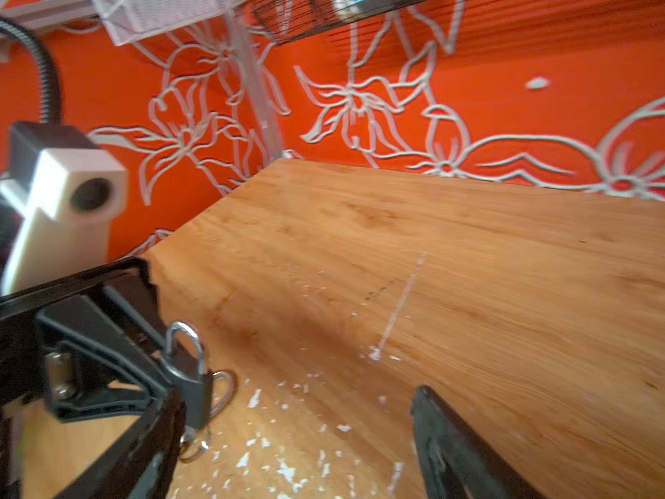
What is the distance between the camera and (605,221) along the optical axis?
39.4 cm

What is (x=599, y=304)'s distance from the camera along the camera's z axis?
31.7 cm

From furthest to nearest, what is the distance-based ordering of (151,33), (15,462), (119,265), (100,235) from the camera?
(151,33) → (15,462) → (119,265) → (100,235)

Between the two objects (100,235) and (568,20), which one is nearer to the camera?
(100,235)

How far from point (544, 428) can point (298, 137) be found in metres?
0.74

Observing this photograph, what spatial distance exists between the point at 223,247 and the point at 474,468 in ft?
1.76

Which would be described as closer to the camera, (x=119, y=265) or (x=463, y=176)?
(x=119, y=265)

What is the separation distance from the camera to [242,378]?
0.33m

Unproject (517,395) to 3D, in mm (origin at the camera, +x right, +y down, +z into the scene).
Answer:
(157, 118, 269)

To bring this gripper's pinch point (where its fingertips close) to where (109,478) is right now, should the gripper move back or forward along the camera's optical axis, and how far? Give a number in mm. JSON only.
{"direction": "back", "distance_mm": 39}

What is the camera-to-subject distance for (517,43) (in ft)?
1.35

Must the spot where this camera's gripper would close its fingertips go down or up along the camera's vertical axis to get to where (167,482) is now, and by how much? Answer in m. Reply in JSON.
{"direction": "down", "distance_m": 0.017}

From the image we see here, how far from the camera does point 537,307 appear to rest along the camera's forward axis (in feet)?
1.07

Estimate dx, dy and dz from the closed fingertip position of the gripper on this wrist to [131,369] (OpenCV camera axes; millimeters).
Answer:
(-86, 8, 33)

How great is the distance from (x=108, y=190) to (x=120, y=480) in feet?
0.42

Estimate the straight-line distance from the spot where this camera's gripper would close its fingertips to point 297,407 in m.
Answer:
0.22

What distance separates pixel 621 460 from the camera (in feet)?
0.76

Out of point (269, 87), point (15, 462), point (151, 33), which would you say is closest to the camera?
point (15, 462)

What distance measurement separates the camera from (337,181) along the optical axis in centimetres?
63.8

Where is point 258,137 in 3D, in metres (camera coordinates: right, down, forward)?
(-0.229, -0.318, 0.818)

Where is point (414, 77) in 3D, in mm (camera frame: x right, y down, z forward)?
(142, -289, 514)

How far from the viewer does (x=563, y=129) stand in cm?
43.8

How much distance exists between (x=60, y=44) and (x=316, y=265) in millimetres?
609

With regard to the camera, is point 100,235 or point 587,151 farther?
point 587,151

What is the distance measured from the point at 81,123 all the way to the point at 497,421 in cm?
78.0

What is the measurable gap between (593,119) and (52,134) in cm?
57.2

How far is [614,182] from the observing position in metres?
0.44
